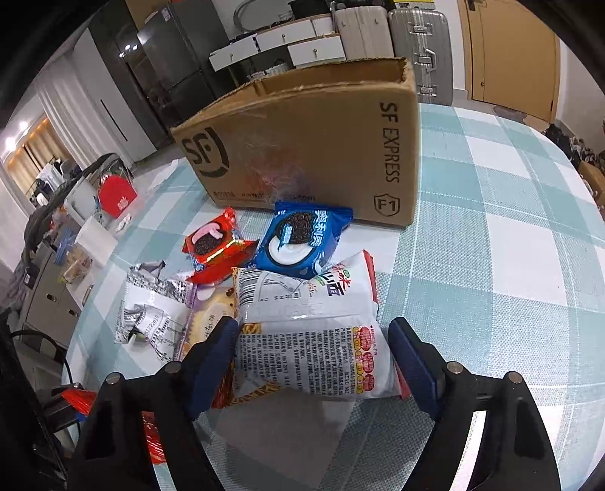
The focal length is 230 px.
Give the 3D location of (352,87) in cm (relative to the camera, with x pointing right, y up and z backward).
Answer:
(2.1, 9.2, -9.6)

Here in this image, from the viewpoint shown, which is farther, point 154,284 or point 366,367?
point 154,284

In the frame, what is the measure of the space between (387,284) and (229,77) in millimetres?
2259

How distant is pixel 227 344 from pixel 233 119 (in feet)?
0.48

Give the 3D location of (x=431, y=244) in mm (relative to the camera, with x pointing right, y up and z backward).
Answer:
(88, 13, -158)

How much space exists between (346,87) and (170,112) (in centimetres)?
279.4

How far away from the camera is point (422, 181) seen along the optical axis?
0.644 feet

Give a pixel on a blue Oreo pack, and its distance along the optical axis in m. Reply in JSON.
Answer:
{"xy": [302, 237], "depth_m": 0.159}

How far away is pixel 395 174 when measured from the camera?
13.3cm

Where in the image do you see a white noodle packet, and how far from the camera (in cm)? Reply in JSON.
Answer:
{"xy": [302, 302], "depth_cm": 10.3}

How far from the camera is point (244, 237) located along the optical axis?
0.22m

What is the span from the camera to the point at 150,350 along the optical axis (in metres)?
0.17

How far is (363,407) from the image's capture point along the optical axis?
0.11 m

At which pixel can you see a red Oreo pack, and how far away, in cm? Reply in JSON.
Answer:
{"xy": [215, 246], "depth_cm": 18.0}

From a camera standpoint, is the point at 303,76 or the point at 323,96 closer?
the point at 323,96

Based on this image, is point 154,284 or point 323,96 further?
point 154,284

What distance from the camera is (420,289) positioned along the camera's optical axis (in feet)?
0.46

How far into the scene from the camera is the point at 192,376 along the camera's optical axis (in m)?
0.06

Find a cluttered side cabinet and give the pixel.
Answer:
(76, 234)

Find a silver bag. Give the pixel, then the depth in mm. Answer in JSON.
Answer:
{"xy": [151, 317], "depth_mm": 137}

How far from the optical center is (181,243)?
24.9 cm

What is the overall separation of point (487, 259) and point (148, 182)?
1012 mm

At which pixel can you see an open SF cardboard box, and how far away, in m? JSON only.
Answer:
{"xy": [302, 150], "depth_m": 0.144}
